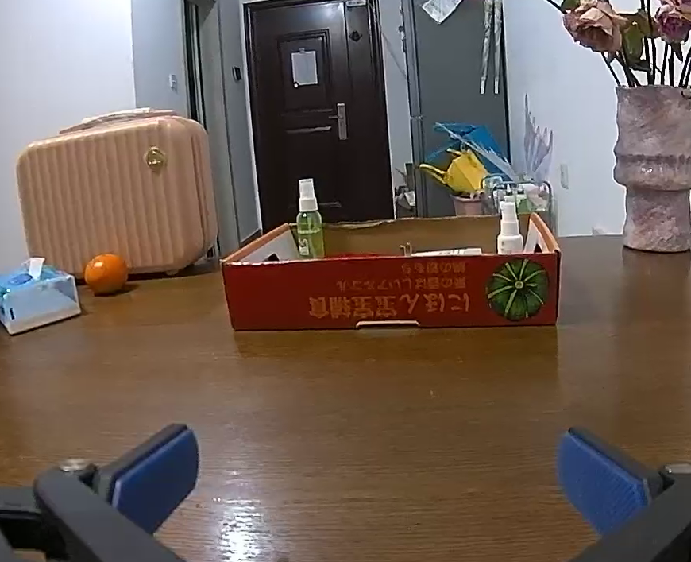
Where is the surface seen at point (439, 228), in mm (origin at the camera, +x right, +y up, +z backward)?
(120, 67, -751)

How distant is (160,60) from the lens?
3.213 meters

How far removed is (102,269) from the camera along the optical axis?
0.782 m

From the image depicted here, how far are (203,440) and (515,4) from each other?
2816mm

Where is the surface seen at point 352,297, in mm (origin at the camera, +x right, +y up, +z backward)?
(6, -16, -559)

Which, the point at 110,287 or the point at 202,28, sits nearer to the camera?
the point at 110,287

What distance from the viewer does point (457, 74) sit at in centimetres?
316.5

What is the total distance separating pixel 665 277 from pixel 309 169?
463.1cm

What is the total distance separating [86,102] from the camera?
290.1 centimetres

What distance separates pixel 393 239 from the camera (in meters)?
0.764

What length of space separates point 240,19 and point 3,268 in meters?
2.943

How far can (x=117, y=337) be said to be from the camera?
0.608m

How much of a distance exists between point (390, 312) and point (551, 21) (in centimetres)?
196.1

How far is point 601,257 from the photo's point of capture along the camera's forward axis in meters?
0.760

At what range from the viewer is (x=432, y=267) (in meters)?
0.535

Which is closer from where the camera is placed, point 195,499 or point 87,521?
point 87,521

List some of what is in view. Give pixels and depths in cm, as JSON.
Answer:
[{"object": "red cardboard box", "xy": [391, 300], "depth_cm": 55.2}, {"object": "white spray bottle", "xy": [508, 229], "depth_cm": 63.0}, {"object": "pink case", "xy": [117, 197], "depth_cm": 83.3}, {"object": "green spray bottle", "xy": [310, 222], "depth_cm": 75.1}, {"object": "tissue pack", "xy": [34, 296], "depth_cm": 66.3}]

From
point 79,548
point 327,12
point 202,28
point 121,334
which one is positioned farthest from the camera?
point 327,12
